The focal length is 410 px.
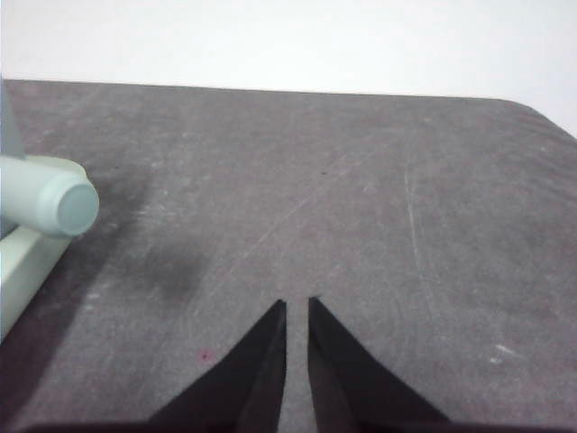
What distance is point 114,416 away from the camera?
218mm

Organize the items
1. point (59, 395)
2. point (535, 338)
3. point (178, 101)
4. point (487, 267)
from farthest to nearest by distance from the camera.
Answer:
point (178, 101) → point (487, 267) → point (535, 338) → point (59, 395)

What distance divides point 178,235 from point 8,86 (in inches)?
19.46

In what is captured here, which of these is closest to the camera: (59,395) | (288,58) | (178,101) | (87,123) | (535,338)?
(59,395)

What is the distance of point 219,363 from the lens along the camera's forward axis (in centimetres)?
8.5

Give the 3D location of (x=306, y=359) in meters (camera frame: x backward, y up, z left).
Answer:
(-0.255, -0.090, -0.006)

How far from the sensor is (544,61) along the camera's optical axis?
0.676 meters

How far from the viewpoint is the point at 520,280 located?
0.327 meters

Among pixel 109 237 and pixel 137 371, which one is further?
pixel 109 237

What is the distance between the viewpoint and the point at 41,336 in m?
0.255

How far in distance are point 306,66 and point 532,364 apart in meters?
0.549

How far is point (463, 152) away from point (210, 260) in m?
0.367

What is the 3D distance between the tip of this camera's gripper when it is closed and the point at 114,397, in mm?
161

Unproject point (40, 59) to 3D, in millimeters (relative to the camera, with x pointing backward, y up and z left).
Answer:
(-652, 249, 409)

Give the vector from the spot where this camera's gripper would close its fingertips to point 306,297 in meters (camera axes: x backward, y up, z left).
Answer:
(-0.175, -0.031, -0.007)

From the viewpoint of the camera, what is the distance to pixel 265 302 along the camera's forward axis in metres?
0.291

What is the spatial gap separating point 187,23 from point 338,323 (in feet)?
2.115

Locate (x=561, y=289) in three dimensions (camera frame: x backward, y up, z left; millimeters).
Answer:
(-323, -58, -210)

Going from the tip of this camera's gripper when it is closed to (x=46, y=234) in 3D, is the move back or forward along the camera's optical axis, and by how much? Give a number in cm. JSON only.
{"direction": "forward", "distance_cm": 6.3}

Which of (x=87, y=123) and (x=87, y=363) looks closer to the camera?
(x=87, y=363)

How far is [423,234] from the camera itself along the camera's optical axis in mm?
372

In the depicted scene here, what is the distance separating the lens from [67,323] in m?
0.266

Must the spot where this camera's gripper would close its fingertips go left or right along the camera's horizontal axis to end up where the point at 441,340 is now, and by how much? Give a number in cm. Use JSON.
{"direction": "right", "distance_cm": 9.7}

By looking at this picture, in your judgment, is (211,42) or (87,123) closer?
(87,123)

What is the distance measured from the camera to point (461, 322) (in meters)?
0.288

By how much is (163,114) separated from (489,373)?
501 mm

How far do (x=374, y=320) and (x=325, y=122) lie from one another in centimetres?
36.7
